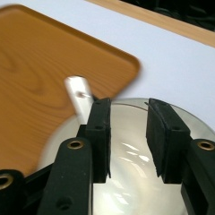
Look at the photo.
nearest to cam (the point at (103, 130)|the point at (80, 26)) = The point at (103, 130).
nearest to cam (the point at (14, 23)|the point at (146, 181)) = The point at (146, 181).
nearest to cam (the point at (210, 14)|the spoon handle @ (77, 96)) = The spoon handle @ (77, 96).
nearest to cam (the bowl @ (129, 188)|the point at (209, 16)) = The bowl @ (129, 188).
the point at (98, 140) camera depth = 7.5 cm.
